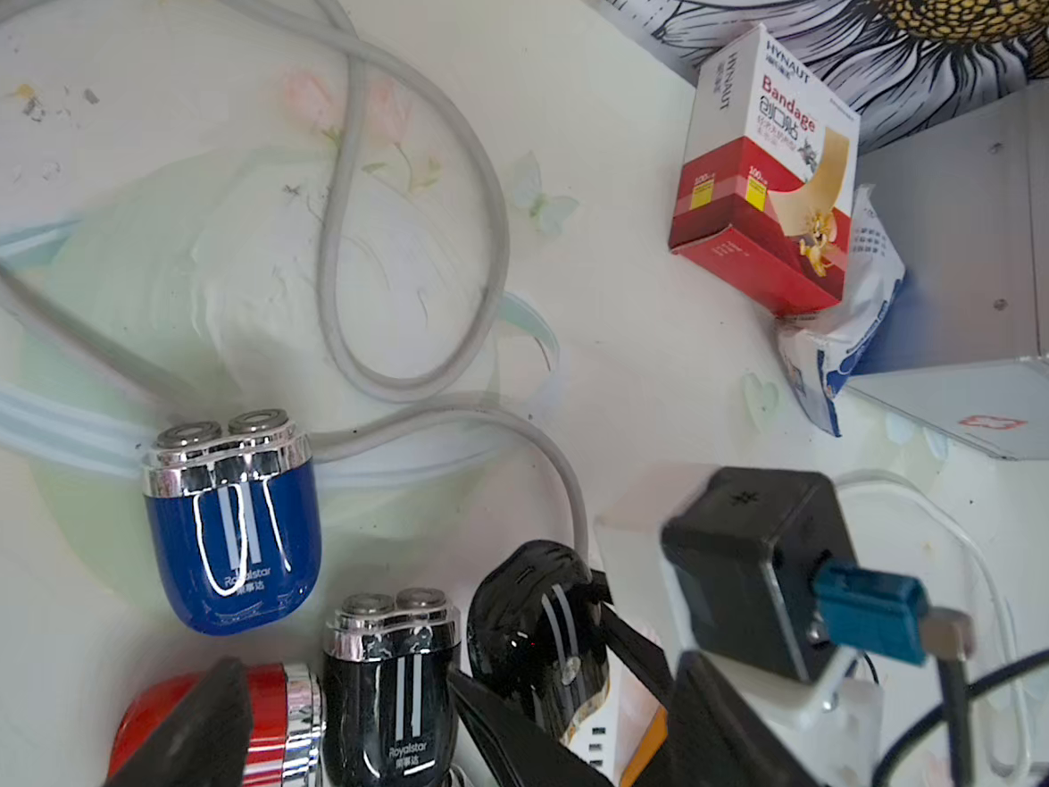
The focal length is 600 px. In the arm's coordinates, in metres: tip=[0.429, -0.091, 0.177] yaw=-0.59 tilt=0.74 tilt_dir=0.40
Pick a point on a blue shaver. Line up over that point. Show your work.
Blue shaver: pixel (233, 526)
Going straight down, the gripper lands at: (297, 552)
Error right in the picture ≈ -0.021 m
Error up in the picture ≈ 0.010 m
Picture right, in the arm's axes = (cos(yaw), sin(yaw)) = (cos(-0.59), sin(-0.59)) = (0.831, -0.556)
Picture up, in the arm's axes = (-sin(yaw), cos(yaw)) = (0.556, 0.831)
Move = error right × picture right + error up × picture up = -0.021 × (0.831, -0.556) + 0.010 × (0.556, 0.831) = (-0.012, 0.020) m
Goal = tip + move = (0.429, -0.091) + (-0.012, 0.020) = (0.417, -0.071) m
Distance to move = √((-0.012)² + 0.020²) = 0.023 m
Lined up already (within 0.02 m)? 0.023 ≥ 0.02, so no
